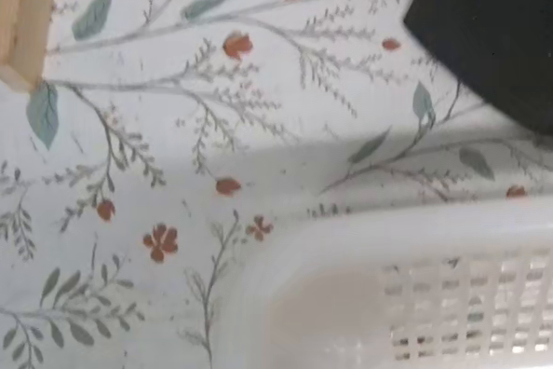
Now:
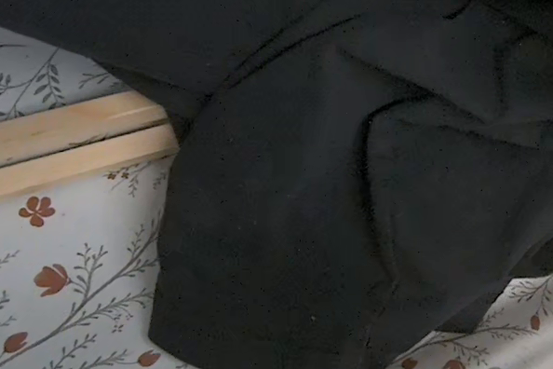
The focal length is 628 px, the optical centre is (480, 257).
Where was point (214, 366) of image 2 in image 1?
[451, 63]
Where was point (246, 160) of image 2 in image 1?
out of view
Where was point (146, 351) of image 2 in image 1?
[391, 38]
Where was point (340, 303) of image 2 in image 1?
out of view
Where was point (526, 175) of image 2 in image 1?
out of view
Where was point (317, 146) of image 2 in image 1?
out of view
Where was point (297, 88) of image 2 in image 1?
out of view
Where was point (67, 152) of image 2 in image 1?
out of view
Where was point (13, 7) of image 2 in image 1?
out of view
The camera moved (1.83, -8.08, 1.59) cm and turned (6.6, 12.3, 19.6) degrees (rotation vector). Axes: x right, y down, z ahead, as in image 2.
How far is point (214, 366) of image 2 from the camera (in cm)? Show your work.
Same point in image 1: (451, 63)
Lens distortion: small, but non-square pixels can throw off triangulation
Depth ≈ 30.0 cm
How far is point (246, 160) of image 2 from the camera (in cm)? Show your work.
Same point in image 1: out of view, so can't triangulate
Depth ≈ 29.1 cm
